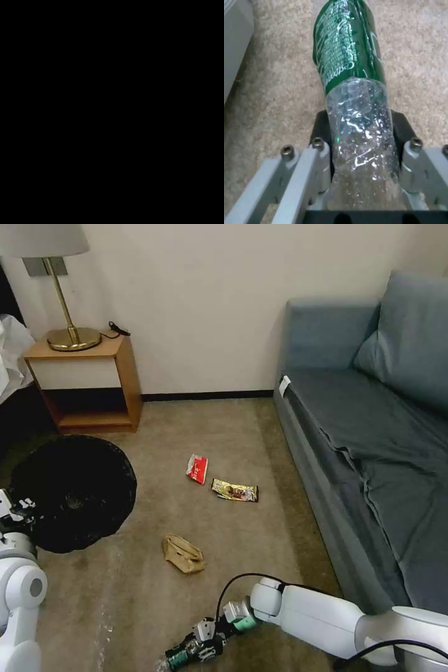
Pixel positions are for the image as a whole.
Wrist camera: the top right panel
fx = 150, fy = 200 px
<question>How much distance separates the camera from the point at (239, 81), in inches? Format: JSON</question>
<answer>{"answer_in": 7.3}</answer>
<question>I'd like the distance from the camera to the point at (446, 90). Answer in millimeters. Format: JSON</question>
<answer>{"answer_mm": 161}</answer>
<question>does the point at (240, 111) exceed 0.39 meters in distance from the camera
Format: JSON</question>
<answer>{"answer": false}</answer>
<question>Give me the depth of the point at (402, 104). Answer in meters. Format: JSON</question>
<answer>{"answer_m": 0.160}</answer>
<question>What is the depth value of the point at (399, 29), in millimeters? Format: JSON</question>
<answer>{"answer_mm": 199}</answer>
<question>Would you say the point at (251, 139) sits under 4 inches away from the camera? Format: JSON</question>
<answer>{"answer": false}</answer>
